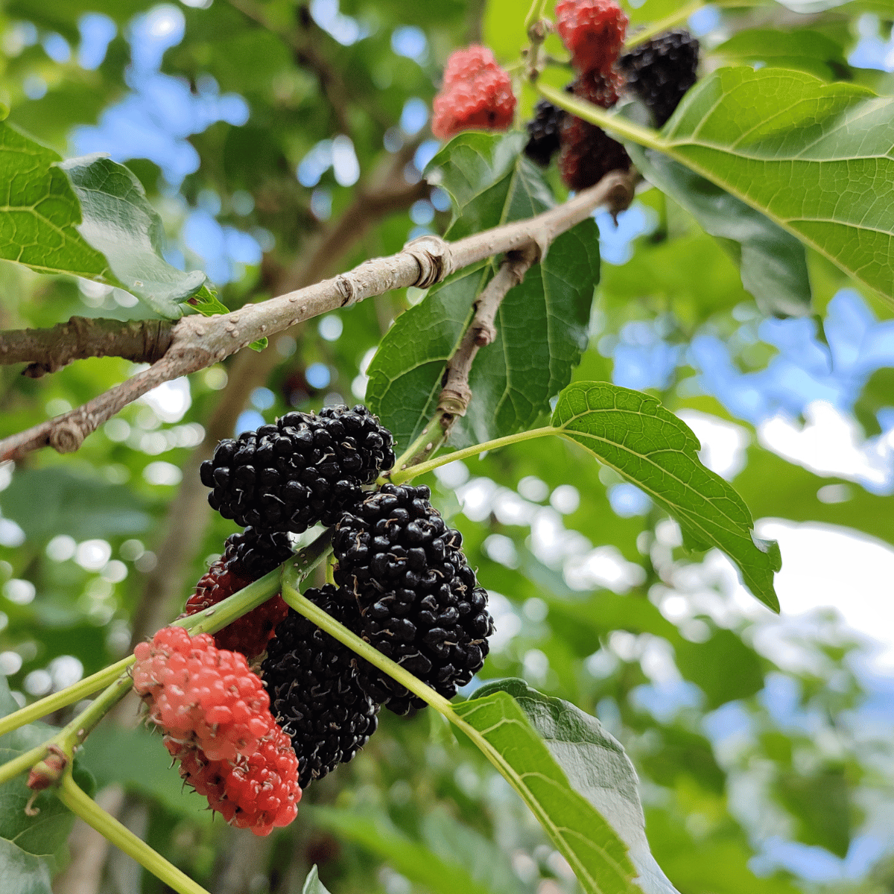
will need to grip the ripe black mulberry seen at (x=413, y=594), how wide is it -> 1.3 centimetres.
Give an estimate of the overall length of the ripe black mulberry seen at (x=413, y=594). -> 2.4 centimetres.
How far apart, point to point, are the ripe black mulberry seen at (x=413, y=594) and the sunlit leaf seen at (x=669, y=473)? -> 3.6 centimetres.
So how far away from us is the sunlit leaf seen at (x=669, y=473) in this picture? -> 14.4 centimetres.
